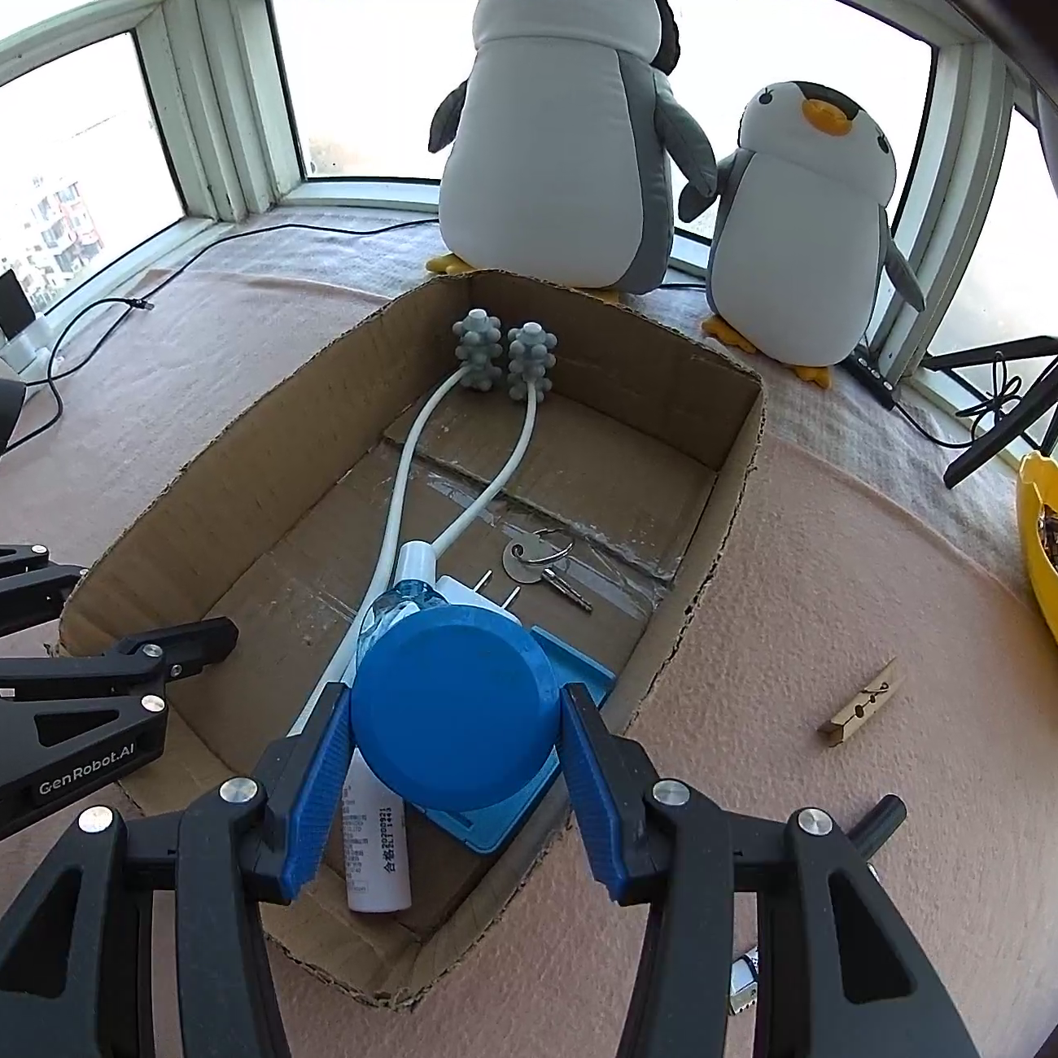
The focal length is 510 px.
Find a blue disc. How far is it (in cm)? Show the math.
Pixel: (457, 696)
Endpoints: (351, 708), (558, 708)
Size in the image = 558 - 351 = 207 px
Actual size ~ 4.7 cm
Distance from the camera = focal length * actual size / size in the image = 510 * 4.7 / 207 = 11.6 cm
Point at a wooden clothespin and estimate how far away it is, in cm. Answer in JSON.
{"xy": [878, 692], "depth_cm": 15.6}
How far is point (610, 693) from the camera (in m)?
0.168
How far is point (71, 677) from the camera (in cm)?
11.1
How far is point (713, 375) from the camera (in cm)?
18.9
